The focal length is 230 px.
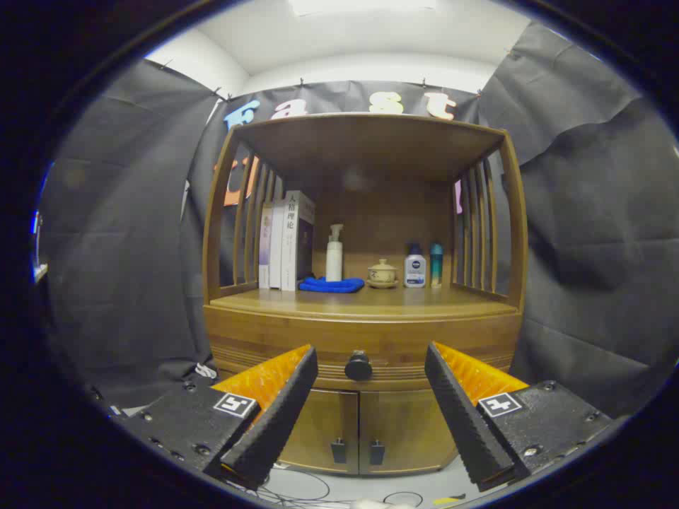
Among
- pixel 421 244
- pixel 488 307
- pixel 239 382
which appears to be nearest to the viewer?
pixel 239 382

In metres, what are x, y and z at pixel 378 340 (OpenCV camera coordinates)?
(0.052, 0.140, 0.299)

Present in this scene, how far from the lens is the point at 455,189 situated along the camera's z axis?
598 mm

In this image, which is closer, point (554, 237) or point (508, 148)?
point (508, 148)

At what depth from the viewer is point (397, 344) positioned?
29.6cm

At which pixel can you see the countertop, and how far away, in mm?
(368,302), 410 mm

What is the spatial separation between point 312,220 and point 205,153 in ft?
3.399

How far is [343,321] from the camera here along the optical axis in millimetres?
309

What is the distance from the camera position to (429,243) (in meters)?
0.637

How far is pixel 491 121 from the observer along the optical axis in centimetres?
84.4

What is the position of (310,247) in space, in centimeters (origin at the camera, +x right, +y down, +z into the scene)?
(-8.5, -2.4, 65.1)

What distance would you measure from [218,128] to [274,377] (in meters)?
1.595

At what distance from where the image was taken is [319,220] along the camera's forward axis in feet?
2.240

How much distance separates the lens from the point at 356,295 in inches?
19.21

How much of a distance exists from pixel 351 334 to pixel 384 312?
0.065m

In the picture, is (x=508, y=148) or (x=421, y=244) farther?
(x=421, y=244)

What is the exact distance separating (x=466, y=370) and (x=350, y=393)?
0.916 feet

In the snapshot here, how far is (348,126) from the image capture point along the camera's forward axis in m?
0.373

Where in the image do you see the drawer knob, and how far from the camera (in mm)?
[358, 365], 263 mm
